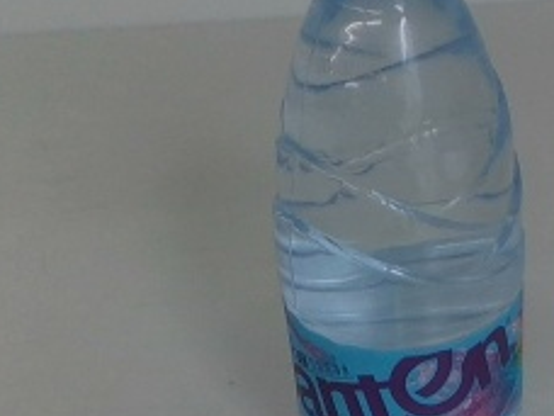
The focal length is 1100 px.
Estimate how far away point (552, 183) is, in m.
0.463
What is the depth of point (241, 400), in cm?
36.6
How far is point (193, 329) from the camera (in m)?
0.398
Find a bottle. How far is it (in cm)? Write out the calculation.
Position in the image: (397, 164)
Edge pixels: (278, 184), (518, 184)
Span in pixels = 518 - 278 = 240 px
Actual span ≈ 6.0 cm
Depth = focal length * actual span / span in pixels = 1100 * 6.0 / 240 = 27.5 cm
